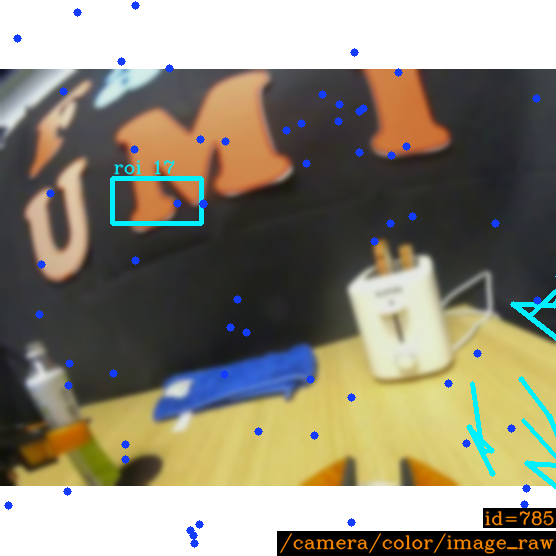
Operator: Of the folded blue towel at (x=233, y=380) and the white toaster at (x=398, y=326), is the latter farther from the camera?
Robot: No.
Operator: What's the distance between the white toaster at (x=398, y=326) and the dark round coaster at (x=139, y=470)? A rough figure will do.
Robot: Looks like 18 inches.
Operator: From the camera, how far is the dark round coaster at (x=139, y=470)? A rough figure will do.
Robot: The camera is 15 inches from the dark round coaster at (x=139, y=470).
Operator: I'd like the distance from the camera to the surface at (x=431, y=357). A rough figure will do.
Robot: It's about 15 inches away.
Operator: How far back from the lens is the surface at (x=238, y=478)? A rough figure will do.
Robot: Looks like 12 inches.
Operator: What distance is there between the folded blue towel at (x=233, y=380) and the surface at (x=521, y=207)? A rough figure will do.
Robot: I'd say 28 inches.
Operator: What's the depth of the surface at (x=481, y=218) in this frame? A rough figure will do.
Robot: Approximately 23 inches.
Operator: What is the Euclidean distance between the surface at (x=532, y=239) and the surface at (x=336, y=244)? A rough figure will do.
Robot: It's about 17 inches.
